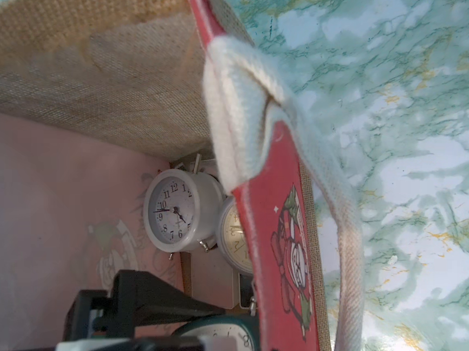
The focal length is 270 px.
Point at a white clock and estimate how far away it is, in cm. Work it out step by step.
Position in the image: (183, 200)
Opposite edges: (172, 252), (189, 172)
Span in the image = sqrt((189 - 172)^2 + (252 - 172)^2) = 82 px
Real span: about 7.5 cm
Depth = focal length * real span / span in the image = 270 * 7.5 / 82 = 24.7 cm
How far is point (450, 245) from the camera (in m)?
0.27
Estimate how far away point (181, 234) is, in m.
0.28
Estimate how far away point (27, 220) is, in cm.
18.5
